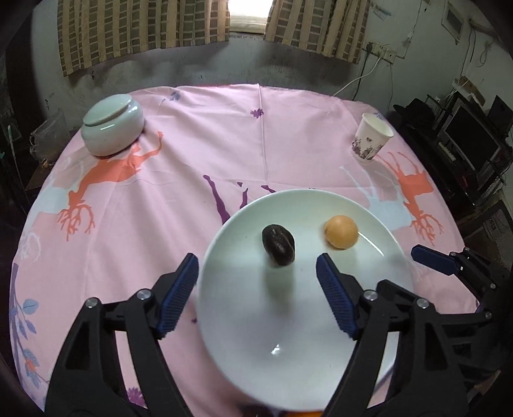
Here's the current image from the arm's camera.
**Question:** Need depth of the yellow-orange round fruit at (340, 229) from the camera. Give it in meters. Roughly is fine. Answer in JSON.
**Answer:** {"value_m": 0.21}

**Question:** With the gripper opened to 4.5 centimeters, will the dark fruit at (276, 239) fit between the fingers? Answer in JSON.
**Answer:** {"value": true}

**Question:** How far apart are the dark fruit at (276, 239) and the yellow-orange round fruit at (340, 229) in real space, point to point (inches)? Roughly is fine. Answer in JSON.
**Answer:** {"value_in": 3}

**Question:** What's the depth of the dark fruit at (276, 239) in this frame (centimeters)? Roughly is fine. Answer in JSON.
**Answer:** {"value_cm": 20}

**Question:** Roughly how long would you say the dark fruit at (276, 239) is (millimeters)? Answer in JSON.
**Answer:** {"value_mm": 46}

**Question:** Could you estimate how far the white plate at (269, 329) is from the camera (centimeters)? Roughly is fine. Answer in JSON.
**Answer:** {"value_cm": 17}

